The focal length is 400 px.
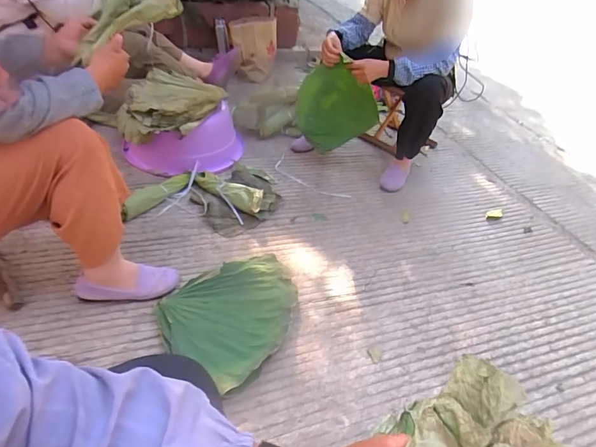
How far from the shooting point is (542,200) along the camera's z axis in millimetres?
1600

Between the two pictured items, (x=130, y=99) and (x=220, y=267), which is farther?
(x=130, y=99)

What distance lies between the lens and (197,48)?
6.835 feet

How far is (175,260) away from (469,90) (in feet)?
7.333

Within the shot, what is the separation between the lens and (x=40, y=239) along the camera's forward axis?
1.173m

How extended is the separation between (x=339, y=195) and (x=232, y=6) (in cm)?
121.3

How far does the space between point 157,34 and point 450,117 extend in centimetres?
149.6

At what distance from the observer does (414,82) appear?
136.3cm

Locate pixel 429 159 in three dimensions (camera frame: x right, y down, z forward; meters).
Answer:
(0.590, -0.285, 1.756)

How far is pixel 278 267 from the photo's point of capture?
45.85 inches

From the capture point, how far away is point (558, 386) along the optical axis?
37.73 inches

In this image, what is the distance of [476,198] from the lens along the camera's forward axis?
155.8 cm

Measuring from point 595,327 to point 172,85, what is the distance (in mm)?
1543

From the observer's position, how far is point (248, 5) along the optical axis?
1.990m

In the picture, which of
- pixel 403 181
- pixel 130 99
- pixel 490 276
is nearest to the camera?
pixel 490 276

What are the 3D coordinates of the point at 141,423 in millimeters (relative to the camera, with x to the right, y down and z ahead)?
(-119, 153, 319)

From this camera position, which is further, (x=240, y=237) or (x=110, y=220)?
(x=240, y=237)

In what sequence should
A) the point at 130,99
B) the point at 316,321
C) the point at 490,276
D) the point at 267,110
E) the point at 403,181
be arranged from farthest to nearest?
1. the point at 267,110
2. the point at 403,181
3. the point at 130,99
4. the point at 490,276
5. the point at 316,321

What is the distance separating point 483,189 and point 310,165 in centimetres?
72.5

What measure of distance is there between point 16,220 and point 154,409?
676mm

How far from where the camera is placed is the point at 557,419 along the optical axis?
90.0 cm

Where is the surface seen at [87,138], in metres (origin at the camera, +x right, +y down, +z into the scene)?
(-0.429, -0.174, 0.837)

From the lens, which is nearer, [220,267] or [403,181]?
[220,267]
